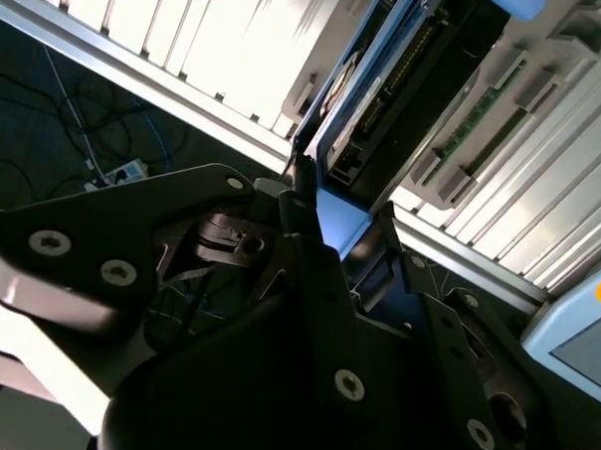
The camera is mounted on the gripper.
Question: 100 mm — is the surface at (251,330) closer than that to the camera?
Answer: Yes

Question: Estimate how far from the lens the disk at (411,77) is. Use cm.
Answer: Its depth is about 12.7 cm.

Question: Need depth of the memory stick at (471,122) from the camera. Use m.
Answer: Roughly 0.358 m.

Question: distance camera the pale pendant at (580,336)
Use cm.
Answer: It's 45.4 cm away.

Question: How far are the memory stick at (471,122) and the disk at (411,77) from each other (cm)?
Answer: roughly 26.4 cm

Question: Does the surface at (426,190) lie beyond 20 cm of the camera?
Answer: Yes

